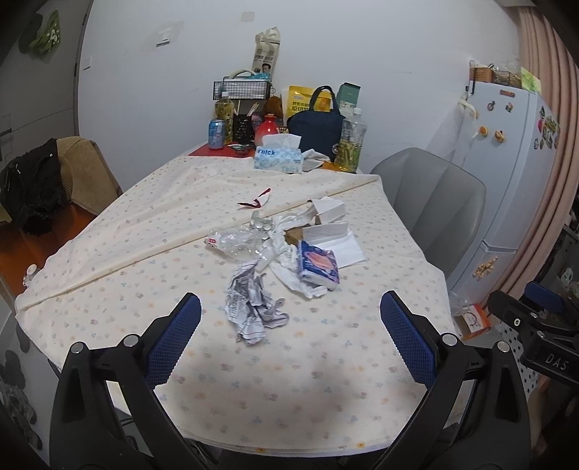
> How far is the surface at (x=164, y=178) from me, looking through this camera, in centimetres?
The range from the camera to the surface at (x=164, y=178) is 51 cm.
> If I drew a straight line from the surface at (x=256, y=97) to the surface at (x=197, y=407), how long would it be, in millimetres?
The segment joining the surface at (x=256, y=97) and the surface at (x=197, y=407) has a length of 1052 mm.
